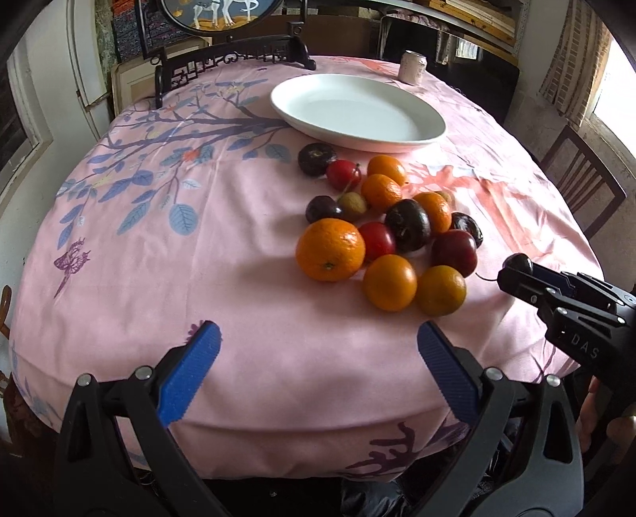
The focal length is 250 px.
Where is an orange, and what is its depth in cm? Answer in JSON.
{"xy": [330, 250], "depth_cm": 14.8}
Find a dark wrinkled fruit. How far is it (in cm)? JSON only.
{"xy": [407, 219], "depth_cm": 17.0}
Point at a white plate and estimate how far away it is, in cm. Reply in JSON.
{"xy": [352, 112], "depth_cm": 32.1}
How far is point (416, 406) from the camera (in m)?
0.109
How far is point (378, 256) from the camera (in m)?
0.169
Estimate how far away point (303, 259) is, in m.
0.155
